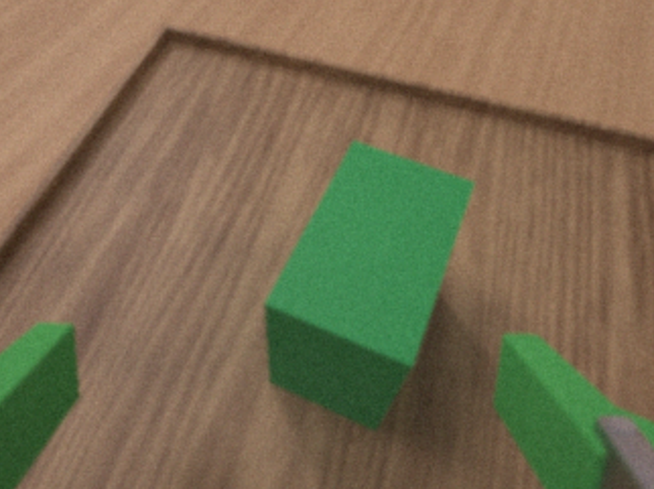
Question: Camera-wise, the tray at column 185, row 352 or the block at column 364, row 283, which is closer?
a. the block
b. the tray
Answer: a. the block

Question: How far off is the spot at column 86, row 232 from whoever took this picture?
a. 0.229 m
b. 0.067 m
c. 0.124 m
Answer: a. 0.229 m

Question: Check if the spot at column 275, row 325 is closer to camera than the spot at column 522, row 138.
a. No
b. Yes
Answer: b. Yes

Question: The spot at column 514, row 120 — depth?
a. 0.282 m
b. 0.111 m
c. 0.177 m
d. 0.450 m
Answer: a. 0.282 m

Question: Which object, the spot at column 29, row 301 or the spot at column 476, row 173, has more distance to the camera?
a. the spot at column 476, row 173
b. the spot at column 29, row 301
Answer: a. the spot at column 476, row 173

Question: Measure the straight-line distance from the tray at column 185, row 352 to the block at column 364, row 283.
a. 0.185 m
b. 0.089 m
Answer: b. 0.089 m

